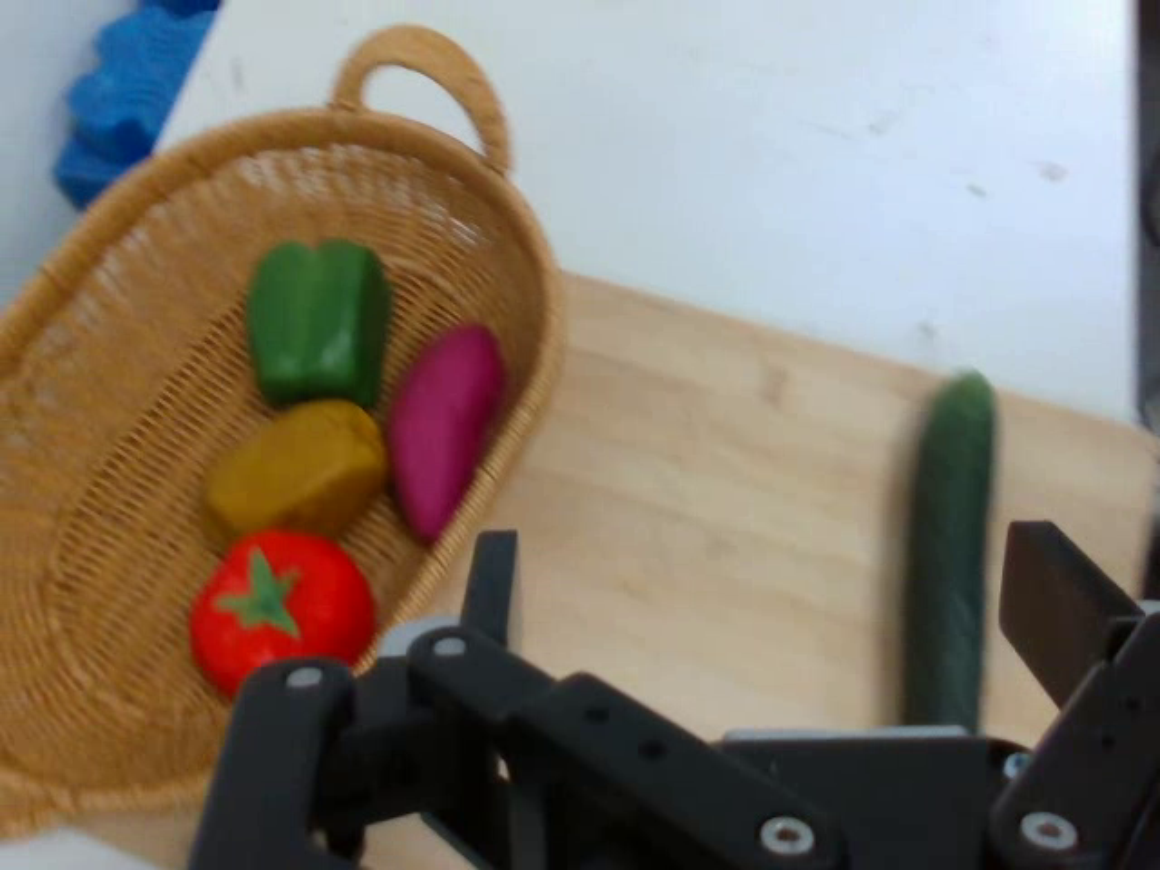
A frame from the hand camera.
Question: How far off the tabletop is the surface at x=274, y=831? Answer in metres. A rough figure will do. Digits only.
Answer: 0.42

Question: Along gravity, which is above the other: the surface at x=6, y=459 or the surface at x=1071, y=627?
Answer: surface at x=1071, y=627

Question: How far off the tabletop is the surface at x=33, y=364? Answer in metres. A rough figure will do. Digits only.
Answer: 0.06

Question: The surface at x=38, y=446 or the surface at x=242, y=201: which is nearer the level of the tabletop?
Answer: surface at x=38, y=446

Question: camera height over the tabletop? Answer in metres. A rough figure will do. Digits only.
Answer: 0.52

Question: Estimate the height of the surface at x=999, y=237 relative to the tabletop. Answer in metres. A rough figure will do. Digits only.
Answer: 0.00

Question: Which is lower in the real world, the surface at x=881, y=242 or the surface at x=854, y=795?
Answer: surface at x=881, y=242

